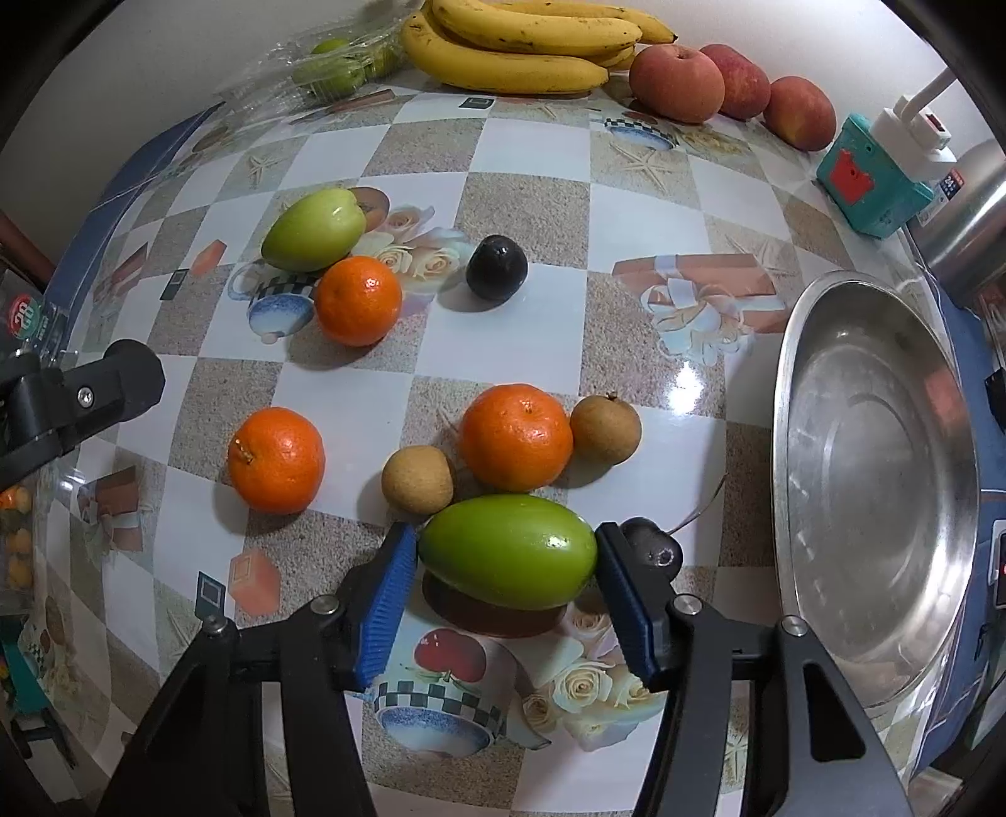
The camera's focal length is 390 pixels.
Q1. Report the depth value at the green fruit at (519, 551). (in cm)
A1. 10.6

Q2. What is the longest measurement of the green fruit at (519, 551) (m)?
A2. 0.053

